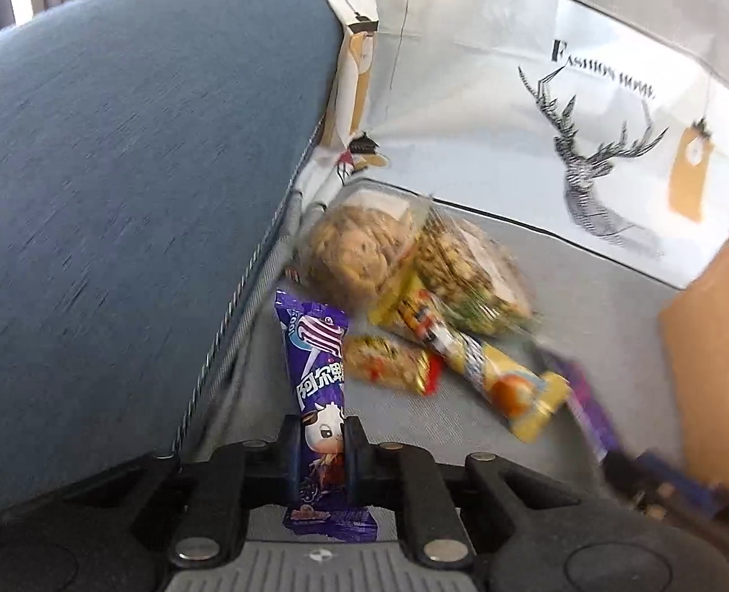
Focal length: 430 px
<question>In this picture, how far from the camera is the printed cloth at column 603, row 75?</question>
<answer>Around 351mm</answer>
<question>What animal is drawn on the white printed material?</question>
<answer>It is a deer with large antlers.</answer>
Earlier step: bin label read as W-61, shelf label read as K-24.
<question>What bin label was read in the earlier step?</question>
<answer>The bin label was read as W-61.</answer>
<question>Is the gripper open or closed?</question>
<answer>The gripper is closed around a packaged snack.</answer>
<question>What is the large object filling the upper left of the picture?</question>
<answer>It is a blue-grey fabric-covered surface that looks like part of a cushion or seat.</answer>
